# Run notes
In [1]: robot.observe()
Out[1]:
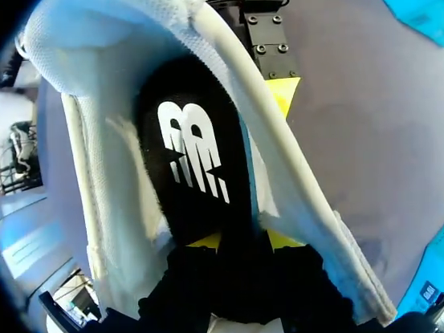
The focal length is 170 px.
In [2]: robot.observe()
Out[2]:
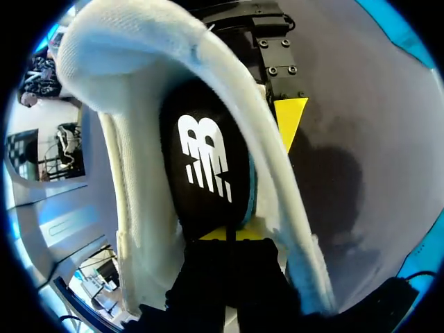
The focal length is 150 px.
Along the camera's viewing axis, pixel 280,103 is 70 millimeters out.
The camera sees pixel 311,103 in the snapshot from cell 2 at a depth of 103 millimeters.
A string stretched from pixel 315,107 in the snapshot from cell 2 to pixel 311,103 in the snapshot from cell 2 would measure 5 millimeters.
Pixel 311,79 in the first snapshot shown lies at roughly 107 millimeters from the camera.
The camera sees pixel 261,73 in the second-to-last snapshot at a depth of 71 millimeters.
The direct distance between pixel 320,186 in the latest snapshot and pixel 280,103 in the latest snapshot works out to 84 millimeters.
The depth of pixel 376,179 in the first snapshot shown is 109 millimeters.
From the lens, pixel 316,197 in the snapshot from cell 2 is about 114 millimeters away.
